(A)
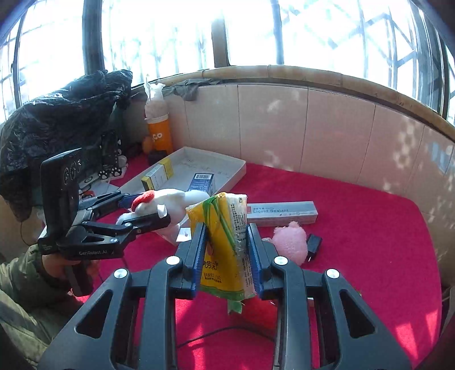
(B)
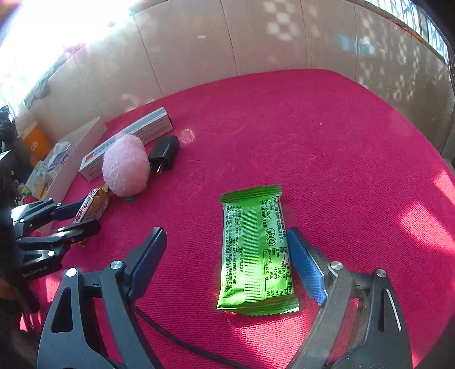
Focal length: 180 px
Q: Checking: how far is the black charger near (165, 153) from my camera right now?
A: 18.5 cm.
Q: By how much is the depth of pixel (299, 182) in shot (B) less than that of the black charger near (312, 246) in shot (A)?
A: 12.7 cm.
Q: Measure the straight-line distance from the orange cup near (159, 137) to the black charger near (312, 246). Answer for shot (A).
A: 56.2 cm.
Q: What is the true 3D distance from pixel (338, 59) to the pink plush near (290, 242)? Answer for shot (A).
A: 64.6 cm.
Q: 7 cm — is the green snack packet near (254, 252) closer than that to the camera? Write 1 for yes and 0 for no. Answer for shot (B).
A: 0
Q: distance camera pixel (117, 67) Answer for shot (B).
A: 30.1 cm.
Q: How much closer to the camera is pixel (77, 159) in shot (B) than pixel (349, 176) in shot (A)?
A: 17.1 cm.
